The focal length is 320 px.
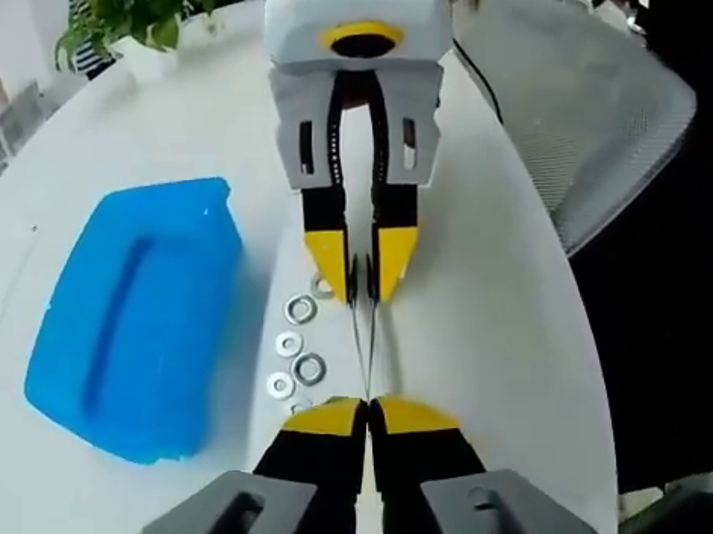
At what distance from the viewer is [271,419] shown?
0.503ft

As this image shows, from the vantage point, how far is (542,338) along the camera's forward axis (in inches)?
6.61

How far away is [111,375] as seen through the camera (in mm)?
161

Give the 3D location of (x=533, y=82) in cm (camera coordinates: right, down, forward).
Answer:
(20.8, -21.6, 28.8)

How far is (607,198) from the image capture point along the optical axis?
17.5 centimetres

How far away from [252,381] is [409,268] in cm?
11.9

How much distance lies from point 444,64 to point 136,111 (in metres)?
0.521

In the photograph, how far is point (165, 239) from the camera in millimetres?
221

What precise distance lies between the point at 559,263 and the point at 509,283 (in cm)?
4.8

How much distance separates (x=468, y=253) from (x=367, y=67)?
135 mm

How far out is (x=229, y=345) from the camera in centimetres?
17.8

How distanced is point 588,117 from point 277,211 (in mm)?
297

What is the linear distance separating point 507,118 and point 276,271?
0.307 meters

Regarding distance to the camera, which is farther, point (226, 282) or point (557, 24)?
point (557, 24)

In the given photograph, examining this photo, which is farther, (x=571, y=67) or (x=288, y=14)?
(x=571, y=67)

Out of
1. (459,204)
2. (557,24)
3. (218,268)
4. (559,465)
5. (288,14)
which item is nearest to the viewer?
(288,14)

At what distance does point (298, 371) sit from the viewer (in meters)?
0.168

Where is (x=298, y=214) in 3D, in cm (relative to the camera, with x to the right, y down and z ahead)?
(-4.3, -4.0, 23.6)

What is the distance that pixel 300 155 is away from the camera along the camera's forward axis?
14.9 centimetres

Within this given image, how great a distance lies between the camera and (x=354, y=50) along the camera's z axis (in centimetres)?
9.4

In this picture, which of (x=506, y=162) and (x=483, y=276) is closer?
(x=483, y=276)

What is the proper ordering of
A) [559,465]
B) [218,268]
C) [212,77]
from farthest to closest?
[212,77] → [218,268] → [559,465]

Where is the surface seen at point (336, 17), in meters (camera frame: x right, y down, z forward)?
(-0.007, -0.076, 0.076)
